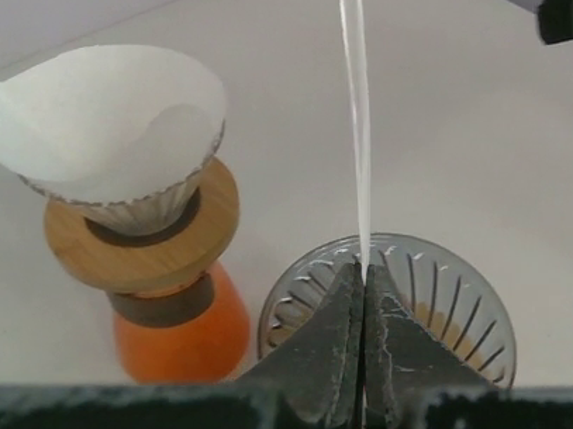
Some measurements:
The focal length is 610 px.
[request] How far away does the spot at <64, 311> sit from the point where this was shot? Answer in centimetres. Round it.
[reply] 46 centimetres.
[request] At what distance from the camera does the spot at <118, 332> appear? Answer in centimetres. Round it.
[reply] 40 centimetres.
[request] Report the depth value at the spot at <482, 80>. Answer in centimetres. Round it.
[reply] 63 centimetres.
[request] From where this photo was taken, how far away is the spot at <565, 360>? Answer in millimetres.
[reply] 413 millimetres.
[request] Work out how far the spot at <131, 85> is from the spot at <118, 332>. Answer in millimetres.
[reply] 169 millimetres.
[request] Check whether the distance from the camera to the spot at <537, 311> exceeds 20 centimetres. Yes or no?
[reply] Yes.
